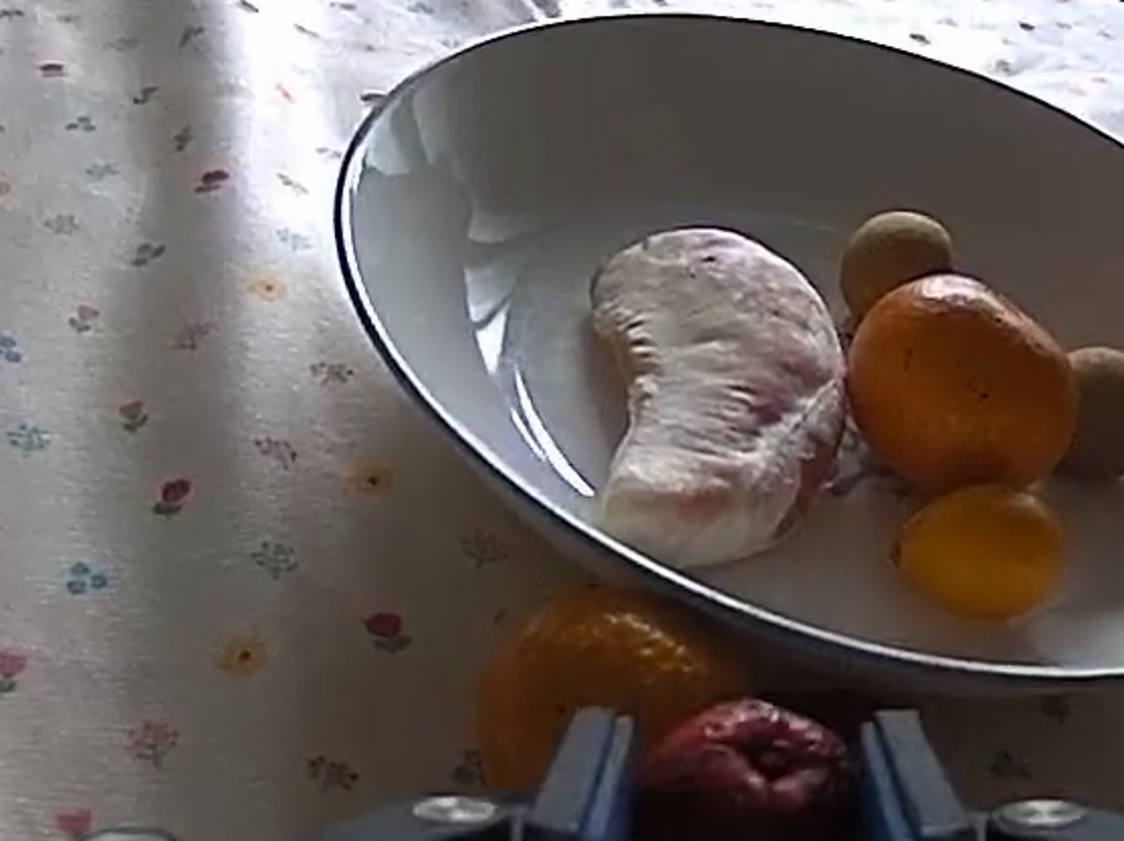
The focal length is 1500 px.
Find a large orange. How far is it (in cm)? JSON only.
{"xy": [957, 378], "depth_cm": 26.8}
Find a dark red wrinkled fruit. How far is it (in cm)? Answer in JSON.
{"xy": [745, 795], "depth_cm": 13.6}
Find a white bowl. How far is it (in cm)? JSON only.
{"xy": [543, 150], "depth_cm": 31.8}
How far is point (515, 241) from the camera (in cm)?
30.2
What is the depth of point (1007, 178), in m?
0.357
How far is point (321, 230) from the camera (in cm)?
30.5
